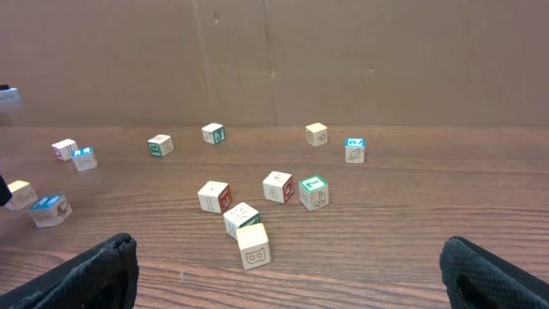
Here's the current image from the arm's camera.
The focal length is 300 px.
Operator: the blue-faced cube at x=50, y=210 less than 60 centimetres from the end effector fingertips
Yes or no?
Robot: Yes
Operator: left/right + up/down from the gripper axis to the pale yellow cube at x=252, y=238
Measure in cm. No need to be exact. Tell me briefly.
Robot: Go 5 centimetres left and 15 centimetres down.
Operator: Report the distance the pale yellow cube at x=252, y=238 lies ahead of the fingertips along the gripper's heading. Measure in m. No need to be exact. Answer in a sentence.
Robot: Along where the gripper points, the separation between its tips and the pale yellow cube at x=252, y=238 is 0.17 metres.
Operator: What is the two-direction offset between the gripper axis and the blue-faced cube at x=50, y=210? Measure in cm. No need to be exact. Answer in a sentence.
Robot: It's 32 centimetres left and 18 centimetres down in the gripper's frame.
